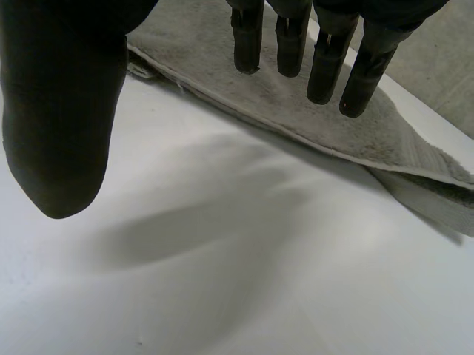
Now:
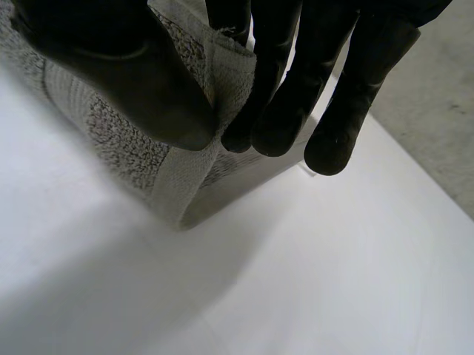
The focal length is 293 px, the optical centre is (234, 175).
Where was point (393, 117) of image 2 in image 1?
out of view
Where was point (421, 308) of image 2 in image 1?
out of view
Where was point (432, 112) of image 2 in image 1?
out of view
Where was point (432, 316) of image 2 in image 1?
out of view
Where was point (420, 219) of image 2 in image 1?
out of view
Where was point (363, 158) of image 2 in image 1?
out of view
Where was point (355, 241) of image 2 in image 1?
out of view
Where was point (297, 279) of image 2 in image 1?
out of view
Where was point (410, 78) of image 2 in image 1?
out of view
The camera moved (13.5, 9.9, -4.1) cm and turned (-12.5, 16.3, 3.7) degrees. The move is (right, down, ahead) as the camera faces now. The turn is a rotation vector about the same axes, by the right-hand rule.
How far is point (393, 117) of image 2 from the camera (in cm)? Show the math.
Same point in image 1: out of view, so can't triangulate
Estimated depth ≈ 57.1 cm
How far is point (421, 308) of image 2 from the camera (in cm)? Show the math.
Same point in image 1: out of view, so can't triangulate
Estimated depth ≈ 29.4 cm
